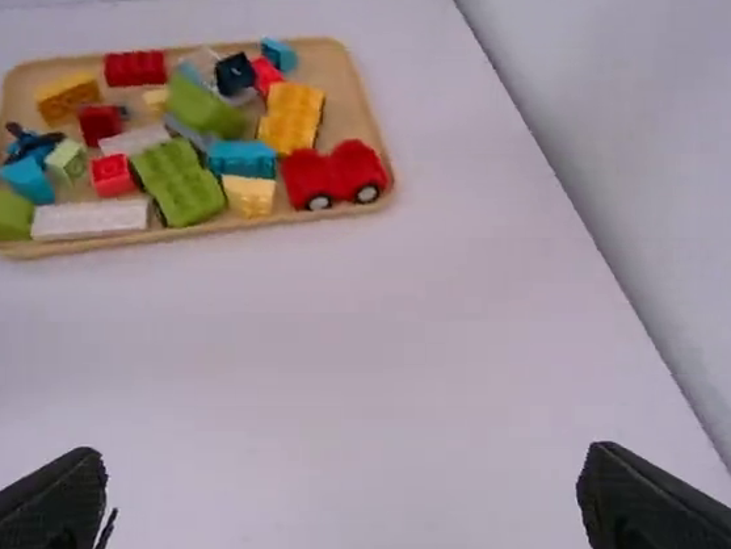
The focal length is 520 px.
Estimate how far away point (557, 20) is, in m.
0.545
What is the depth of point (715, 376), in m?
0.420
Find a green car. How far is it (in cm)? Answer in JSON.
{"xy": [188, 193], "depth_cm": 46.4}
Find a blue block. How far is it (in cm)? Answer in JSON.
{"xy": [24, 175], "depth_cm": 44.8}
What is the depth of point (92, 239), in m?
0.451
